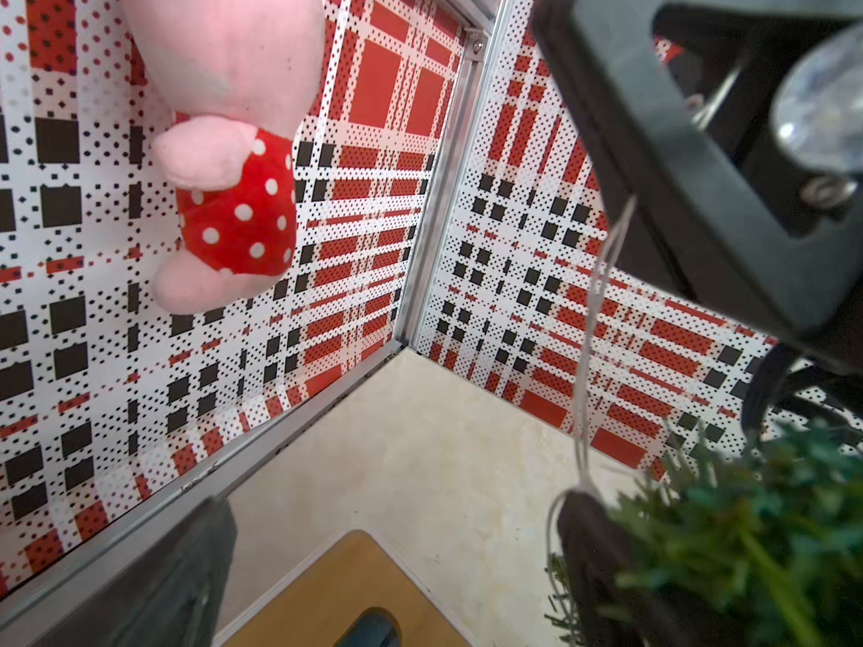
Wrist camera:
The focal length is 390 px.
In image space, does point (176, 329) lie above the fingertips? yes
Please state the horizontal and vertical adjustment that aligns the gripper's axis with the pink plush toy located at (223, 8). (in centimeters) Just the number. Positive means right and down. -6.5, -11.1
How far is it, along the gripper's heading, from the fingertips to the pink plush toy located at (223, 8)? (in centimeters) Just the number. 11.6
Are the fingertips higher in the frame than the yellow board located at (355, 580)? yes
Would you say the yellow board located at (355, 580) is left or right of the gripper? left
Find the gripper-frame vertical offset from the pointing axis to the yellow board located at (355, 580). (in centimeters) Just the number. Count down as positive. 18.7
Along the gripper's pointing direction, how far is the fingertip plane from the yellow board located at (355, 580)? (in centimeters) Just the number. 8.9
